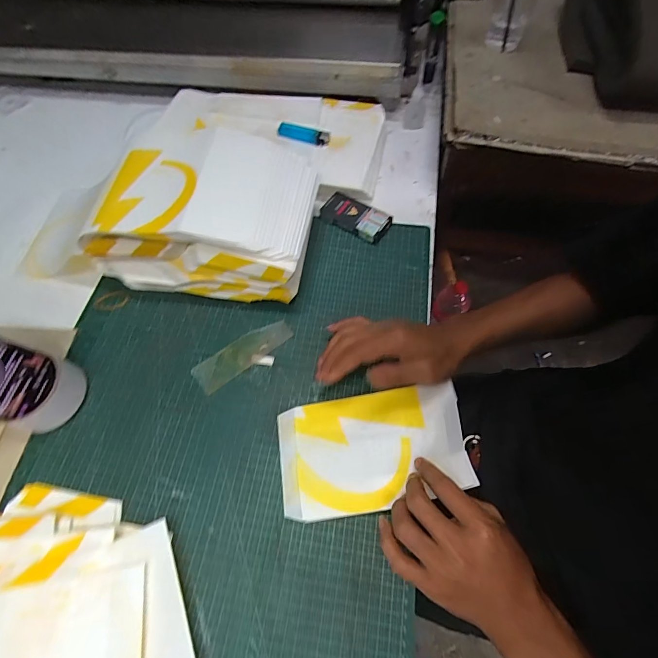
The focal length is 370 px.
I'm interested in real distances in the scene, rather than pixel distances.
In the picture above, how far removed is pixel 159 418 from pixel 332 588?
251 mm

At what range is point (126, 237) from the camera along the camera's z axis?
0.42m

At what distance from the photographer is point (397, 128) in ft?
2.11

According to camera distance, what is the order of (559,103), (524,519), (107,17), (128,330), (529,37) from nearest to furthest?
(524,519) → (128,330) → (559,103) → (529,37) → (107,17)

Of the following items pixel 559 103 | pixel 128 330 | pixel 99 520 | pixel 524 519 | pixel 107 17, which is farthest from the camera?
pixel 107 17

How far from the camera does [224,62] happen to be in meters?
0.62

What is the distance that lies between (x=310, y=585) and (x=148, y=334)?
34.1 cm

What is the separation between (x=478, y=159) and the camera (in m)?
0.51

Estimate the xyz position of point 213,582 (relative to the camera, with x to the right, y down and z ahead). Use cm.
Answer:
(-10.7, 23.5, 34.8)

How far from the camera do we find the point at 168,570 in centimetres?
33.8

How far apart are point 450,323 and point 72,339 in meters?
0.46

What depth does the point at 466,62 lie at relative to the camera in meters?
0.58

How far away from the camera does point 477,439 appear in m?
0.47

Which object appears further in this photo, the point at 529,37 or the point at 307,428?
the point at 529,37

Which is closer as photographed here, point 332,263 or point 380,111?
point 332,263

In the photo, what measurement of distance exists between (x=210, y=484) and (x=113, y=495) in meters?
0.10

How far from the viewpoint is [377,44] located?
688 mm

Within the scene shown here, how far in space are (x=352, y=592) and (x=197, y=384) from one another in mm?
266

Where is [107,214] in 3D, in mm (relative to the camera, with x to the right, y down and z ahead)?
(-252, -131, 418)

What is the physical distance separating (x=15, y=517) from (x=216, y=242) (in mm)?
342

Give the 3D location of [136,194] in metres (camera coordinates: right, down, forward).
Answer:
(-0.226, -0.158, 0.432)

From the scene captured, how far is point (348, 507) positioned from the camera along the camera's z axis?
0.36m

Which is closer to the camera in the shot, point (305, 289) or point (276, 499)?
point (276, 499)
